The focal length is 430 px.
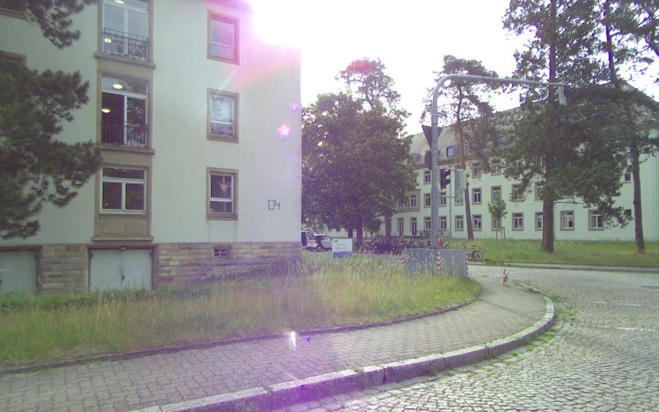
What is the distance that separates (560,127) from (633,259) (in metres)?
7.48

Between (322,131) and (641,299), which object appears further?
(322,131)

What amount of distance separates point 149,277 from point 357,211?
2061cm

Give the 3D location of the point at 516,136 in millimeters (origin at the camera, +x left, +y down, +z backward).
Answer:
(-10488, -3749, -25325)

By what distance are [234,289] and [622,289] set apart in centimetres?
1050

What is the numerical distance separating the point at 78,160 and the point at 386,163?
81.6 ft

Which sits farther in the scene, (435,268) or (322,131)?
(322,131)

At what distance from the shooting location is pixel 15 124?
351 inches

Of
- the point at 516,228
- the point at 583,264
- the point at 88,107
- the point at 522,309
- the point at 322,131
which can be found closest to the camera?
the point at 522,309

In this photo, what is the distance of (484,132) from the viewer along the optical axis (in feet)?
155

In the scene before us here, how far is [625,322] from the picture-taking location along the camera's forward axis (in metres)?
8.01

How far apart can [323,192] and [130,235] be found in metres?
18.2

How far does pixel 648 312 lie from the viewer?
892 cm

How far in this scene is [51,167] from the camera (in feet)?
33.9

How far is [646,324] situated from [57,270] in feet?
57.0

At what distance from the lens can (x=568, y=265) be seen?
67.7 feet

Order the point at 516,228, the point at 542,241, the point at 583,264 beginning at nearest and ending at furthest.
1. the point at 583,264
2. the point at 542,241
3. the point at 516,228

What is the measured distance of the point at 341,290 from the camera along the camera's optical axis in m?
7.63

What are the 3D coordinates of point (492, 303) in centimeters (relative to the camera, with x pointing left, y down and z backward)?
(-338, 197, -920)

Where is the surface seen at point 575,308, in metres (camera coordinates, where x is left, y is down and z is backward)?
(-5.30, 2.14, -9.68)

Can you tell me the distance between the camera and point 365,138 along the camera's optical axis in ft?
108

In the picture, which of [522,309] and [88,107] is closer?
[522,309]

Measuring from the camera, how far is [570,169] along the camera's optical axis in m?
23.2
